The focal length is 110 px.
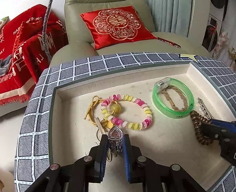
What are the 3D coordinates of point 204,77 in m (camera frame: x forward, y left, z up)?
(0.180, -0.185, 0.046)

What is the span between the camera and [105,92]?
0.190 meters

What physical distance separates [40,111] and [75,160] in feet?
0.415

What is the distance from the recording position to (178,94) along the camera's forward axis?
0.182 m

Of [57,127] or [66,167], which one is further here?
[57,127]

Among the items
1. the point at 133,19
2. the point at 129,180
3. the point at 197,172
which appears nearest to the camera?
the point at 129,180

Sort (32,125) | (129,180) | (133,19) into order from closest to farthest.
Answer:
(129,180) < (32,125) < (133,19)

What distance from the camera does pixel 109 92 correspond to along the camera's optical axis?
0.189m

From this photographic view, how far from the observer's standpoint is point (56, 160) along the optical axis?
93 millimetres

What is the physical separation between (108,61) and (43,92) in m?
0.175

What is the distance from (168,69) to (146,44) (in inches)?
17.55

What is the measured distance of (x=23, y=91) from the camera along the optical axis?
1.697ft

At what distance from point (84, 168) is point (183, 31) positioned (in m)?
1.095

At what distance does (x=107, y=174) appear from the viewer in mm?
102

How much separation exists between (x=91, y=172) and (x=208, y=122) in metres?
0.171

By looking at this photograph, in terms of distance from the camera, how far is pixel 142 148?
0.122 m

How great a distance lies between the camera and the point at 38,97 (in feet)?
0.634

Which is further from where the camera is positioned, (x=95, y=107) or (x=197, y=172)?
(x=95, y=107)

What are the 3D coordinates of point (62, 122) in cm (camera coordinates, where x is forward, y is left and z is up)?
(14.7, 8.4, -3.8)

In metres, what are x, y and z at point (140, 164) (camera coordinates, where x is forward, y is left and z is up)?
(0.068, -0.017, -0.049)

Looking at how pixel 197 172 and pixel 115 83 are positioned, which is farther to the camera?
pixel 115 83

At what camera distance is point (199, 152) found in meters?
0.109

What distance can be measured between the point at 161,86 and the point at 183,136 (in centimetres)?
8.7
